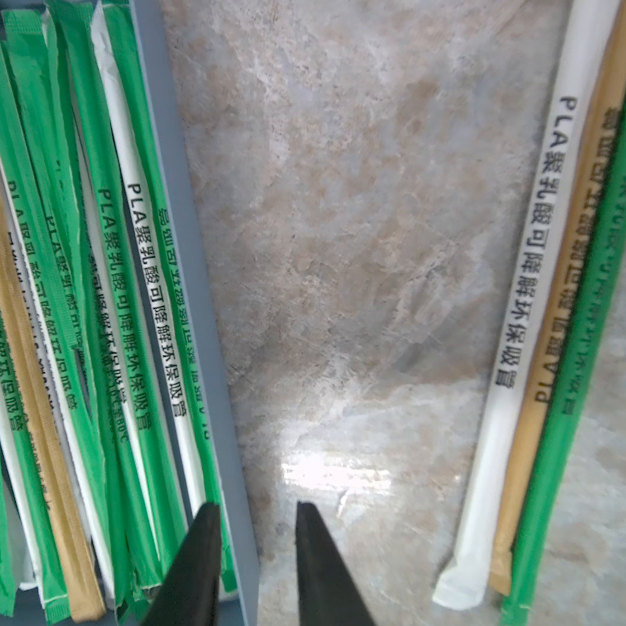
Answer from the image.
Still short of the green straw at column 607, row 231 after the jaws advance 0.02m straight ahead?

Yes

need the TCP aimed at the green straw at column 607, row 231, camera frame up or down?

Up

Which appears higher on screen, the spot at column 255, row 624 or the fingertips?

The fingertips

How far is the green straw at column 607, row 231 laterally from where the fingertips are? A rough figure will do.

Right 0.11m

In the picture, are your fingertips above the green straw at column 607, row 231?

No

